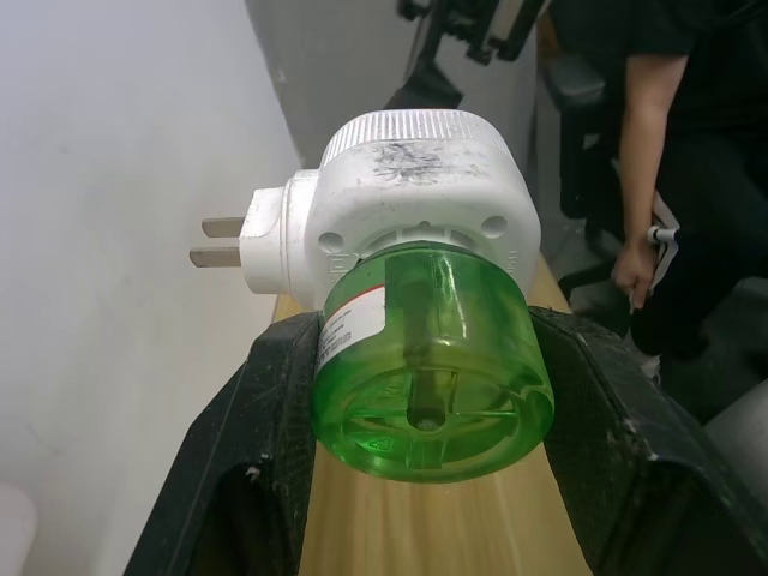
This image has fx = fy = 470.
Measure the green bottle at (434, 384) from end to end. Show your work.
True size ≈ 4.5 cm
Opposite edges: (423, 482), (452, 246)
Apparent size = √((452 − 423)² + (482 − 246)²) = 238 px
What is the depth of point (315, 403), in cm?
7.9
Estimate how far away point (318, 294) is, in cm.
10.5
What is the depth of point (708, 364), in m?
1.008
